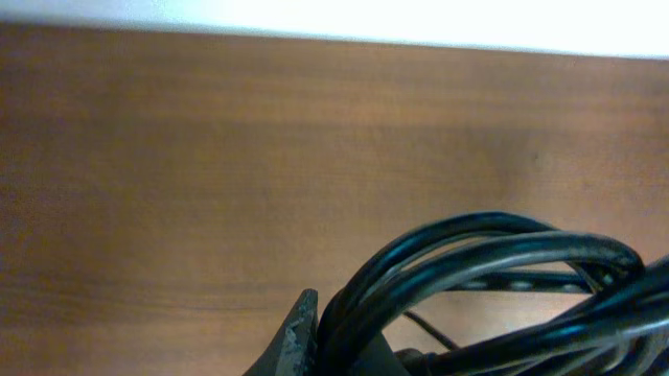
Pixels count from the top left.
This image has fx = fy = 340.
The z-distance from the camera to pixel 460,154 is 54 centimeters.
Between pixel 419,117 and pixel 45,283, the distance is 56 centimeters.
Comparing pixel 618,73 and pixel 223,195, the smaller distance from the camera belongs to pixel 223,195.
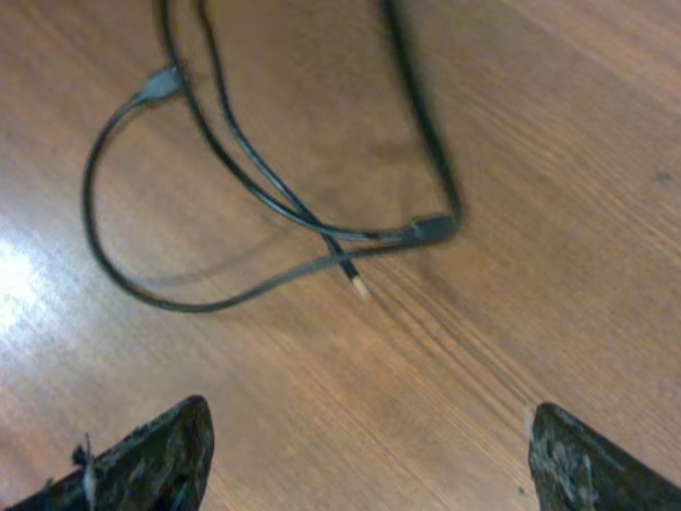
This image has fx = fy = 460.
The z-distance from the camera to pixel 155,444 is 7 centimeters.
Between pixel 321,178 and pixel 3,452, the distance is 31 centimeters.
